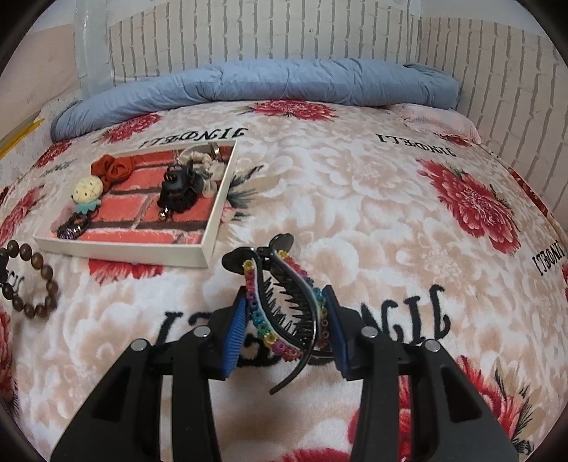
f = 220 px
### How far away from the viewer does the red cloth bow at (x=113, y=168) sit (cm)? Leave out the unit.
27.4

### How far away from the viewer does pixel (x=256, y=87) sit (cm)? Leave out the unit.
64.6

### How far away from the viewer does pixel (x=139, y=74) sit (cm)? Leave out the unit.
80.2

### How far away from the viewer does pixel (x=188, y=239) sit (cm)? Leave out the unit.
22.9

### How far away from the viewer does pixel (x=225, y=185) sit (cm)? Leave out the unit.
26.9

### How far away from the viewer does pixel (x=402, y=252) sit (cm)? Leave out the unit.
22.2

